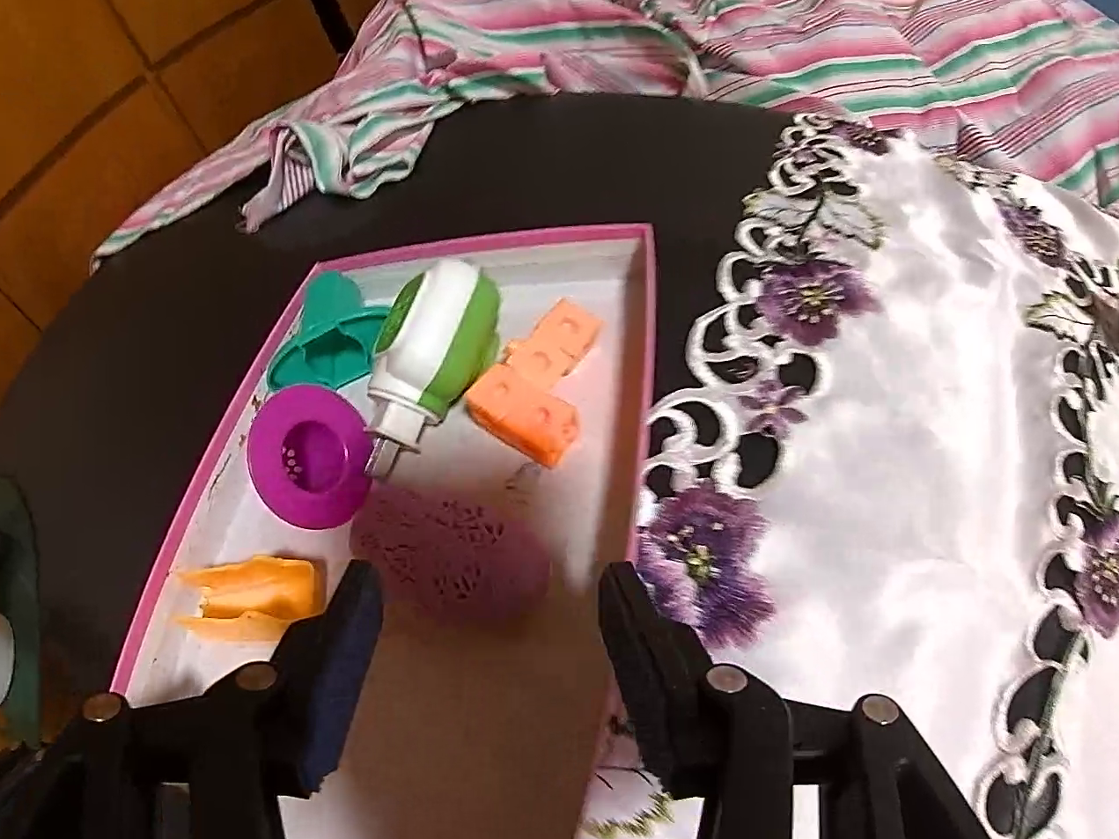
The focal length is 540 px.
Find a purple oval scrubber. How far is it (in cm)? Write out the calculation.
Location: (460, 560)
Endpoints: (422, 610), (477, 503)
Size in pixels = √((477 − 422)² + (610 − 503)²) = 120 px
True size ≈ 3.7 cm
Distance = focal length × true size / size in pixels = 540 × 3.7 / 120 = 16.6 cm
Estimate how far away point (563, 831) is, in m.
0.13
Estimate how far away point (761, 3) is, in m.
0.40
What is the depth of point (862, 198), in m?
0.23
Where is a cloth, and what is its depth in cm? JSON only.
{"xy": [484, 35], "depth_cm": 45.3}
